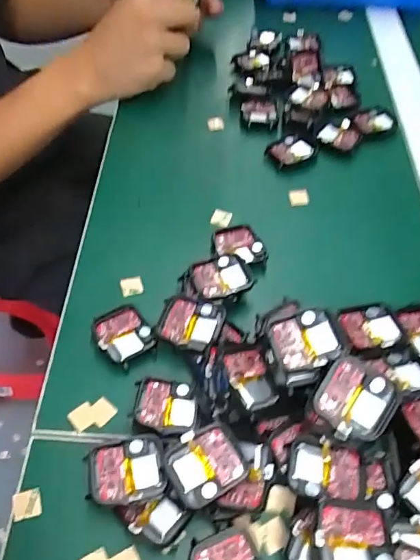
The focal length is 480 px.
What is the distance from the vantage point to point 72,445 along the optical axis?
0.288 metres

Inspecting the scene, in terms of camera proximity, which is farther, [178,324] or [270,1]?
[270,1]

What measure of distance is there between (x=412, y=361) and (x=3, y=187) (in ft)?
1.711

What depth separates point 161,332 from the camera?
32.6cm

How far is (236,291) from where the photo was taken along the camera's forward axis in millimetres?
351

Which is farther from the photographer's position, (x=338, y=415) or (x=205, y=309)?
(x=205, y=309)

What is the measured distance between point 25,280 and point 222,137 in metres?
0.303

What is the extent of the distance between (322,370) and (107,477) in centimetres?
13.7

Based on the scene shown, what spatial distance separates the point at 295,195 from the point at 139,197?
0.173 m

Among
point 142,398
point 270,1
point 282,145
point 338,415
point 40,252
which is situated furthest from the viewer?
point 270,1

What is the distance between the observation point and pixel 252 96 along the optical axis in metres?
0.522

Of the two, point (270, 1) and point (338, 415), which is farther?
point (270, 1)

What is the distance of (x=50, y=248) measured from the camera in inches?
22.70

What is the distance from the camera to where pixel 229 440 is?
0.269 metres

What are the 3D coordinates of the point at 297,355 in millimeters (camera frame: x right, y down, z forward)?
(52, 45, 283)

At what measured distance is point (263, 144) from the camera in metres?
0.488

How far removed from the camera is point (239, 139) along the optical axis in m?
0.499

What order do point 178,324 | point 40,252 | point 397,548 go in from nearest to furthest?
point 397,548
point 178,324
point 40,252

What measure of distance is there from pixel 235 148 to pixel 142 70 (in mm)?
125

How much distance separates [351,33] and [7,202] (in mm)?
489

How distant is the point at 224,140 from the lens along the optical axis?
1.660 ft

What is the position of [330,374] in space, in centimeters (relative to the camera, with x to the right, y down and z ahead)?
(6.8, 5.4, 26.9)

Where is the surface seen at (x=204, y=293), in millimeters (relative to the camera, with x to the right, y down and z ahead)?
(-5, 10, 347)
